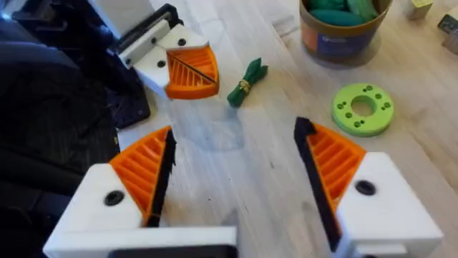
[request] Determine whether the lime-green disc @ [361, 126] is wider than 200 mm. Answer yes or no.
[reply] no
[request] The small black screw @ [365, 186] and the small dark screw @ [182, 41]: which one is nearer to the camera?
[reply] the small black screw
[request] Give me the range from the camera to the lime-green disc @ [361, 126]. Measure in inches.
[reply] 16.1 in
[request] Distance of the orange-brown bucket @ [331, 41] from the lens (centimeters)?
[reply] 41.9 cm
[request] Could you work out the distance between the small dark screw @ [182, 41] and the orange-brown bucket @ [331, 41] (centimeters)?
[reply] 24.1 cm
